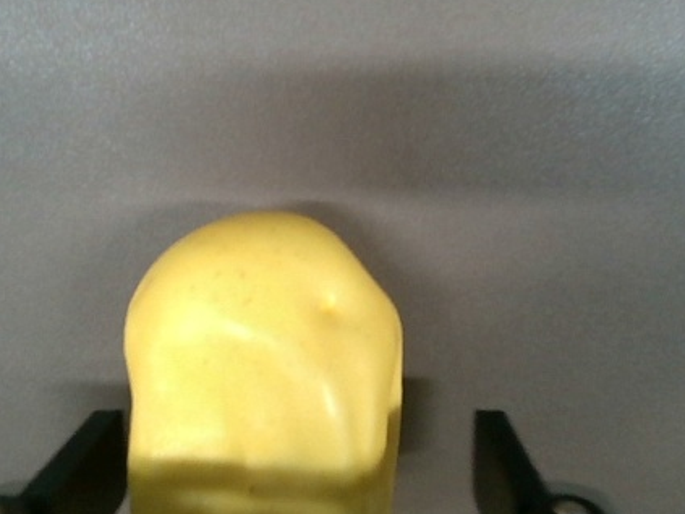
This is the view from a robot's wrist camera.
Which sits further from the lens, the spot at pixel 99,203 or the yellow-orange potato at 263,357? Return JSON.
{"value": "spot at pixel 99,203"}
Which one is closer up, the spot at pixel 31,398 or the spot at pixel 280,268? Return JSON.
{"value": "spot at pixel 280,268"}
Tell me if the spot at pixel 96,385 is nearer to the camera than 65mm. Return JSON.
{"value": false}
